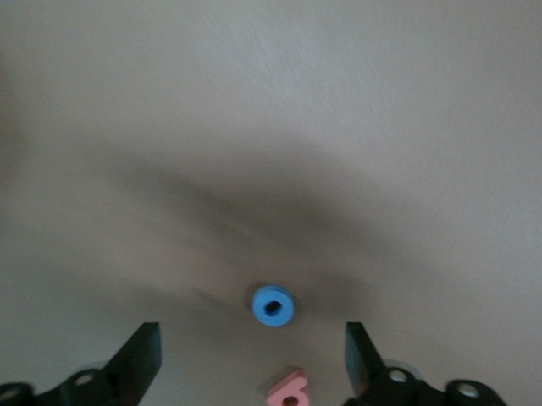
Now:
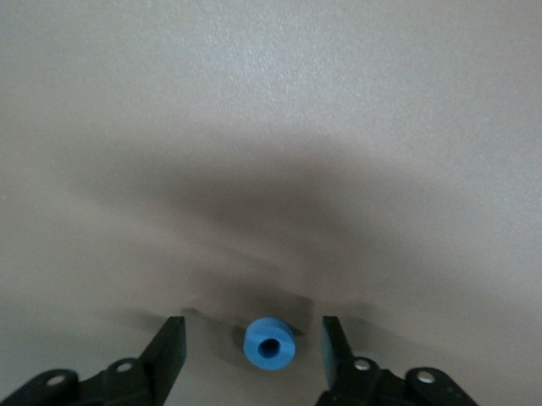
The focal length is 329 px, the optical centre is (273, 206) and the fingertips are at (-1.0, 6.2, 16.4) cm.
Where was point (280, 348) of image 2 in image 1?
[282, 308]
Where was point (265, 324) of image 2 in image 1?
[269, 290]
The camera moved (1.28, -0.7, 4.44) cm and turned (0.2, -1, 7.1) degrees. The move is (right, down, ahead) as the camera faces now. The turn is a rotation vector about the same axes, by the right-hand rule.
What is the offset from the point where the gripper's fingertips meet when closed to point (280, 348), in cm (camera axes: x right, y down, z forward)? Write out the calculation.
Match in image 1: (282, 308)
Lens distortion: small
With the camera's turn undone = (282, 308) rotated by (-0.2, 1, -7.1) degrees = (300, 307)
Disparity in y = 307 - 348 = -41 px
Pixels from centre = 307 - 206 = 101 px
Depth = (focal length × move down - pixels from centre × move ahead) / disparity = (329 × (-0.7) - 101 × 4.44) / (-41) = (-230.3 - 448.44) / (-41) = -678.74 / (-41) = 16.6 cm
Right of the camera = (x - centre x) × depth / focal length = (280 - 273) × 16.6 / 329 = 0.4 cm
Down from the camera = (y - centre y) × depth / focal length = (348 - 206) × 16.6 / 329 = 7.2 cm
Offset = (right, down, depth) - fingertips = (0.4, 7.2, 16.6) - (-1.0, 6.2, 16.4) = (1.4, 1.0, 0.2) cm
Is that point where the fingertips would close? yes
